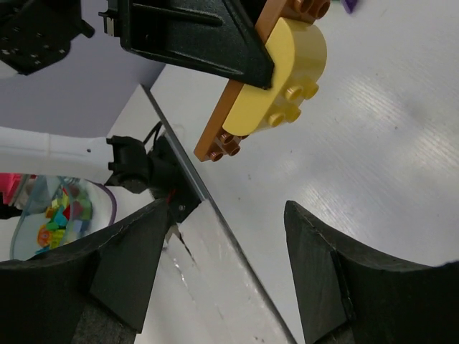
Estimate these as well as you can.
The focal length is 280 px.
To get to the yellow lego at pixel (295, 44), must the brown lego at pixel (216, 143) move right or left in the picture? right
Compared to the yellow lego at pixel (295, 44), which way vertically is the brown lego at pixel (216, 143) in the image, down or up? down
